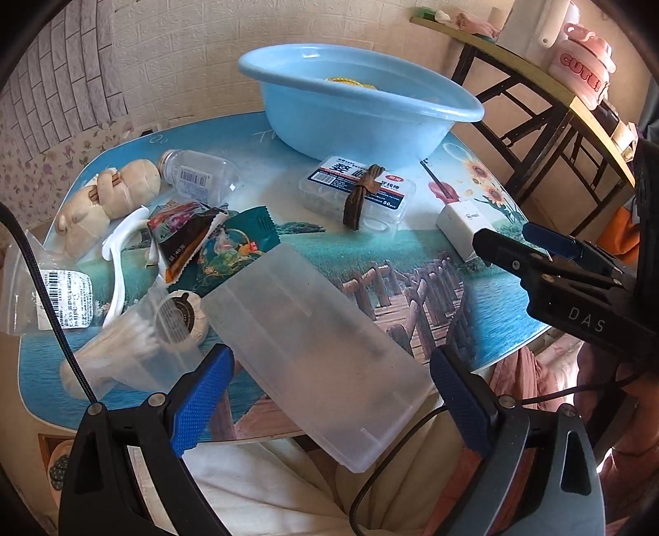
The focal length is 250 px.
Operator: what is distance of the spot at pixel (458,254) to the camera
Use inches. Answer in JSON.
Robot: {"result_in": 7.6}
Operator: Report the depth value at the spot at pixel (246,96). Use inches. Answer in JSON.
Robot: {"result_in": 23.8}
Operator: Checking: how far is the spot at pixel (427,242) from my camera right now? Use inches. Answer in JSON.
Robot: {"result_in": 7.7}
